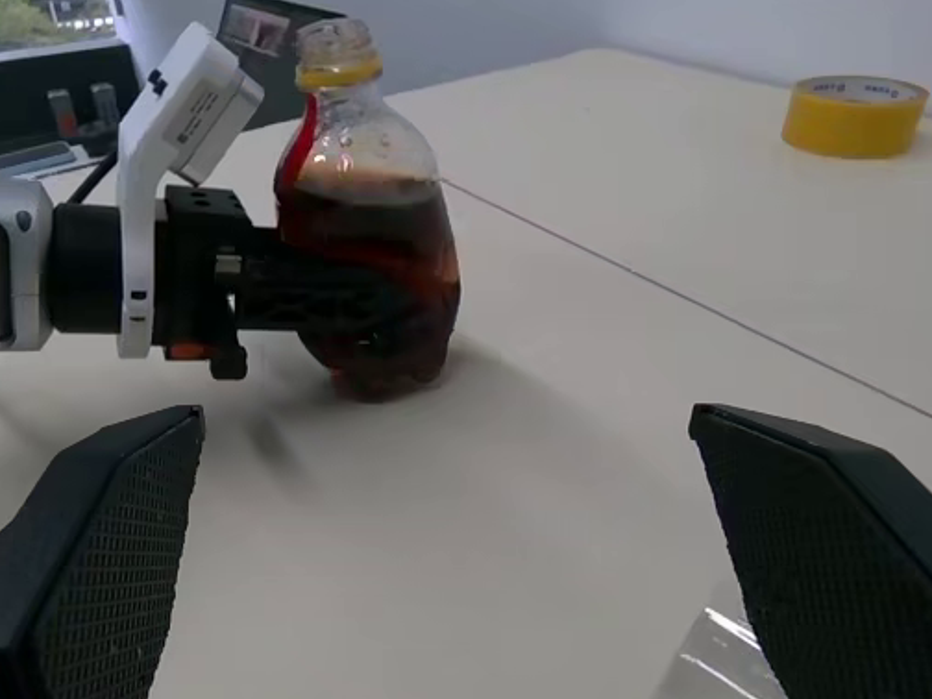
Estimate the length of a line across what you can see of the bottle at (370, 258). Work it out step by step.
True size ~ 16.5 cm
Edge pixels: (323, 21), (398, 392)
Apparent size = sqrt((398 - 323)**2 + (392 - 21)**2) = 379 px
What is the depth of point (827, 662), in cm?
7.3
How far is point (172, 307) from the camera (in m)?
0.278
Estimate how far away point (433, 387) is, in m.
0.346
